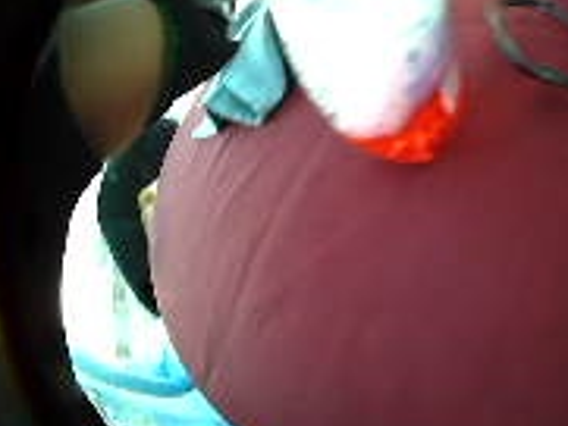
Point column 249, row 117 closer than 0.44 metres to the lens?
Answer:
yes
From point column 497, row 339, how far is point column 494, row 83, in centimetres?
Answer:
16 centimetres
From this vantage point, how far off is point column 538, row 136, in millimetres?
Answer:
81 millimetres
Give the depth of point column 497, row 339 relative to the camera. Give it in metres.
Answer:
0.08 metres
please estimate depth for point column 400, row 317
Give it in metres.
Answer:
0.12 metres
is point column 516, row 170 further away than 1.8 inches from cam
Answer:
yes
